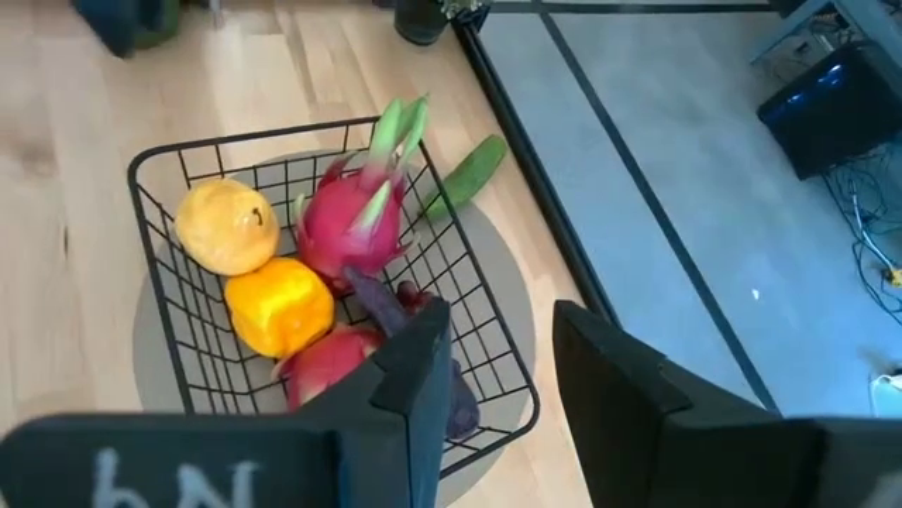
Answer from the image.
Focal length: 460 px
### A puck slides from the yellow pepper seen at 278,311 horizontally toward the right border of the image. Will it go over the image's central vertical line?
Yes

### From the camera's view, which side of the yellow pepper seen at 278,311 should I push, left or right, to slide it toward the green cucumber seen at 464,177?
Left

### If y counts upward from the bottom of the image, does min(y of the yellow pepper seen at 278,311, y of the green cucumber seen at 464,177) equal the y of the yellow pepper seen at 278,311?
Yes

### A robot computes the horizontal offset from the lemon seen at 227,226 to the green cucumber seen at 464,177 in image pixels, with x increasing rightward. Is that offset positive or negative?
Positive

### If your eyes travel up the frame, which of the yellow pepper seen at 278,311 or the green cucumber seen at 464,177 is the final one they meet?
The green cucumber

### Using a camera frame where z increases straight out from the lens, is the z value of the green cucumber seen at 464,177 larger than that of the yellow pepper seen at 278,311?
Yes

